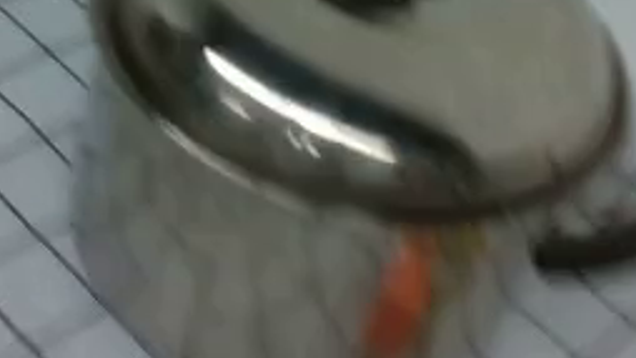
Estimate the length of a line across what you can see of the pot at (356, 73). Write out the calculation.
True size ≈ 20.6 cm
Edges: (98, 72), (620, 140)
Size in pixels = √((620 − 98)² + (140 − 72)²) = 526 px
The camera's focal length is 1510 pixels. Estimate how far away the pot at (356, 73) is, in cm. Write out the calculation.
Distance from the camera = focal length × true size / size in pixels = 1510 × 20.6 / 526 = 59.1 cm
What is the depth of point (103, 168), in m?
0.623
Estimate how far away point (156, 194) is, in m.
0.590
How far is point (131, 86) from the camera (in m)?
0.578
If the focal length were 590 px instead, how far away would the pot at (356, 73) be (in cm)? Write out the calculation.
Distance from the camera = focal length × true size / size in pixels = 590 × 20.6 / 526 = 23.1 cm
